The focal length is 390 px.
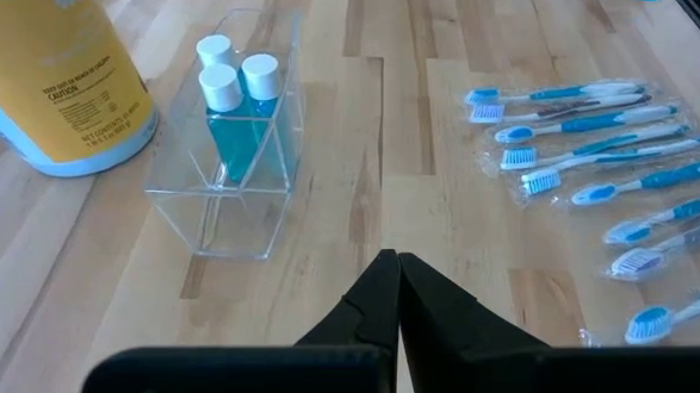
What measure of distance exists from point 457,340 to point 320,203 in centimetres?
24.1

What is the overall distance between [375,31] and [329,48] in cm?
5.8

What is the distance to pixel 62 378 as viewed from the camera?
22.7 cm

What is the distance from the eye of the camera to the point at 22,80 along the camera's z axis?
0.24 metres

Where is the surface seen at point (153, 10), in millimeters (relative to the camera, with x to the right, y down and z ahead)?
(-230, -219, 459)

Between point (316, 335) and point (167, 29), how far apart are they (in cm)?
47.1

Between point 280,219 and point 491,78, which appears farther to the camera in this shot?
point 491,78

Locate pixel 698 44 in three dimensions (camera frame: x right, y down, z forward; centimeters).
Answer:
(38.5, -16.8, 41.2)

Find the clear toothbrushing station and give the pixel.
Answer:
(234,150)

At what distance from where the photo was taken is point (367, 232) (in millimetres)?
281

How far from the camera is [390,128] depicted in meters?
0.34

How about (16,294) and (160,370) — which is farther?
(16,294)

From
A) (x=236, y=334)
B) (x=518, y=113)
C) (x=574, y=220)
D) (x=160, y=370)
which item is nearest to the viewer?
(x=160, y=370)

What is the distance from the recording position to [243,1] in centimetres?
46.9

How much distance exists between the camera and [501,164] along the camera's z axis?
309 mm

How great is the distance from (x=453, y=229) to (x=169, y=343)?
20.3cm

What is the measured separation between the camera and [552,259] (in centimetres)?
26.6

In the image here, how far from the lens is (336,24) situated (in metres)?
0.44
